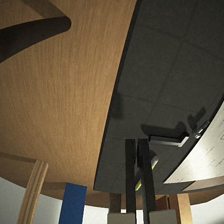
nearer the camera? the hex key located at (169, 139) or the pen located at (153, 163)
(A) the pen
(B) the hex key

(B) the hex key

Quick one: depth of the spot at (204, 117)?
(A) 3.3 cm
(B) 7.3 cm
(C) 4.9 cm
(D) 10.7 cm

(D) 10.7 cm

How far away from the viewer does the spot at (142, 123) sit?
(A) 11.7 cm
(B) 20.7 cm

(A) 11.7 cm

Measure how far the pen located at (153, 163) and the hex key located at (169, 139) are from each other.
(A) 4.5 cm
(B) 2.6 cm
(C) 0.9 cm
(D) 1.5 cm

(A) 4.5 cm

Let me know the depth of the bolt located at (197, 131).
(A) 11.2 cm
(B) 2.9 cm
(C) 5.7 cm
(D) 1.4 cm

(A) 11.2 cm

